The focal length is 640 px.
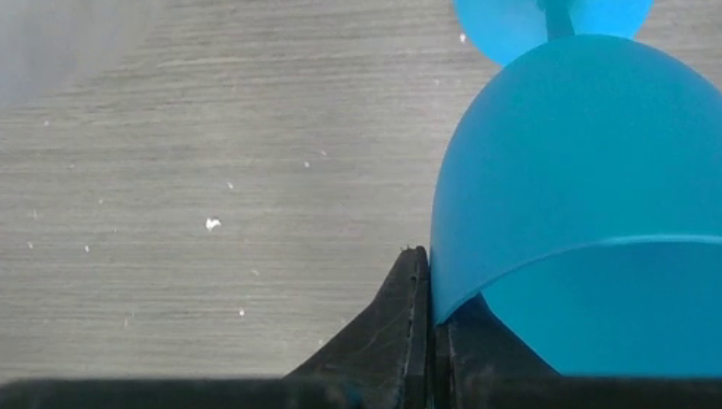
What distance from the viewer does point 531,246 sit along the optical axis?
0.092 m

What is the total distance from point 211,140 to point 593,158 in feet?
0.870

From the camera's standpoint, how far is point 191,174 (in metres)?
0.350

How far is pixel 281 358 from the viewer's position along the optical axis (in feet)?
1.333

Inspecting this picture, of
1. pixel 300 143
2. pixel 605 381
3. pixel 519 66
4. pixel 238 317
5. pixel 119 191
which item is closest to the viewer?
pixel 605 381

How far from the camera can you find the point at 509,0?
0.223 m

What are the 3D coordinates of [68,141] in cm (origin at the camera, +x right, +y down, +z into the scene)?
(-15.2, -3.3, 35.5)

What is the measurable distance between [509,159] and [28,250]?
36.5 centimetres

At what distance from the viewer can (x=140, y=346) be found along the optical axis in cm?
42.4

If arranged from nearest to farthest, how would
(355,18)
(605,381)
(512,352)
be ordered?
(605,381) < (512,352) < (355,18)

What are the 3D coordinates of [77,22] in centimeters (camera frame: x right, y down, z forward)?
(-6.2, -4.0, 14.9)

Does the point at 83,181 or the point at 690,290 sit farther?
the point at 83,181

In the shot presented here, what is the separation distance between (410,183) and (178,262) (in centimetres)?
14.8

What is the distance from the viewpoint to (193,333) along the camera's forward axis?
409 millimetres

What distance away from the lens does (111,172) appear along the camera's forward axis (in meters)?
0.360

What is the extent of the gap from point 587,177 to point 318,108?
0.759 feet

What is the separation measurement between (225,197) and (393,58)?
0.402 ft

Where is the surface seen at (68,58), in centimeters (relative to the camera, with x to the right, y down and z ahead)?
(-6.5, -3.3, 15.2)

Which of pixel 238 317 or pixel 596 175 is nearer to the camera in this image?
pixel 596 175

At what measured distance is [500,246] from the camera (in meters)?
0.096

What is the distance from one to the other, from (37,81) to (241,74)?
0.173m

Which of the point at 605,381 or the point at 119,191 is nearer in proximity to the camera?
the point at 605,381

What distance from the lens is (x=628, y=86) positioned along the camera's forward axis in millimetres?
112
